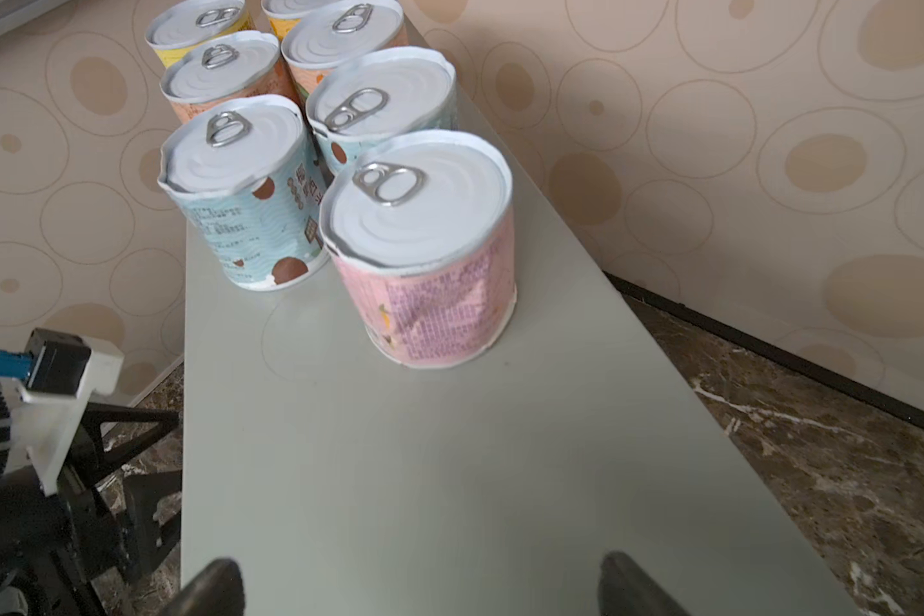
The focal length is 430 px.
1. Pick the farther one: the blue can near <241, 178> or the pink can near <417, 215>.
The blue can lies farther out.
2. will need to grip the pink can near <417, 215>, how wide is it
Report lengths in centimeters.
Somewhere near 6.9 cm.
